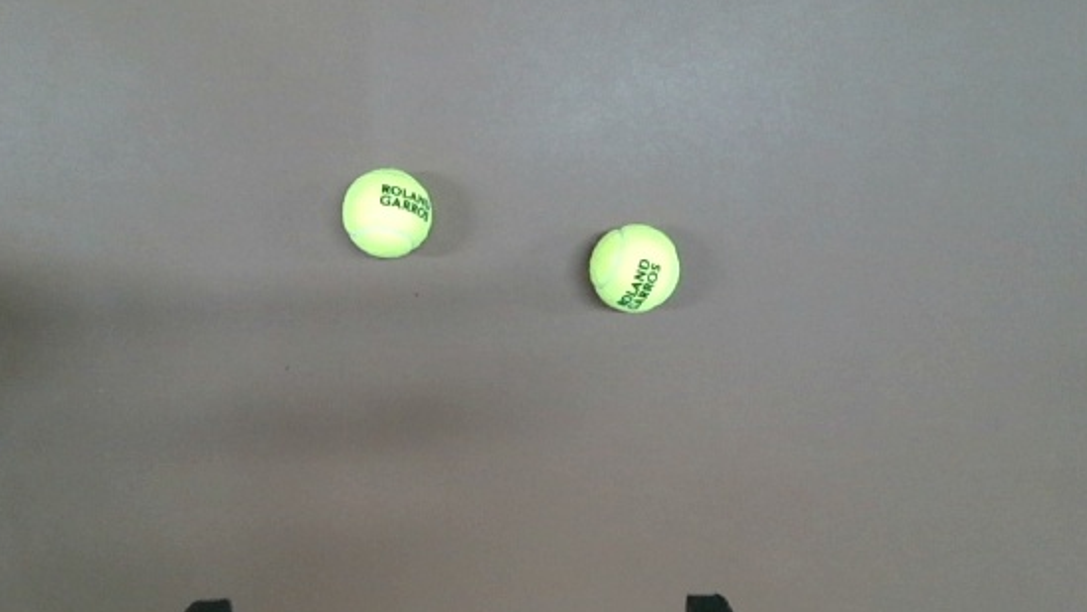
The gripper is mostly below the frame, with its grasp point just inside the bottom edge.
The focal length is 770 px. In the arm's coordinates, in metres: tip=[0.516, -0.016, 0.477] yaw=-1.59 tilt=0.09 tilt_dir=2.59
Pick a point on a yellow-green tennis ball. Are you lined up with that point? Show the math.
Yellow-green tennis ball: at (385, 201)
Going straight down, the gripper lands at: (518, 293)
Offset right in the picture: about -0.095 m
Offset up in the picture: about 0.079 m
Picture right, in the arm's axes = (cos(yaw), sin(yaw)) = (cos(-1.59), sin(-1.59)) = (-0.019, -1.000)
Picture up, in the arm's axes = (-sin(yaw), cos(yaw)) = (1.000, -0.019)
Move = offset right * picture right + offset up * picture up = -0.095 * (-0.019, -1.000) + 0.079 * (1.000, -0.019) = (0.081, 0.093) m
Goal = tip + move = (0.516, -0.016) + (0.081, 0.093) = (0.597, 0.077) m
Length of the move = sqrt(0.081^2 + 0.093^2) = 0.123 m
Lined up (within 0.02 m)? 0.123 >= 0.02, so no
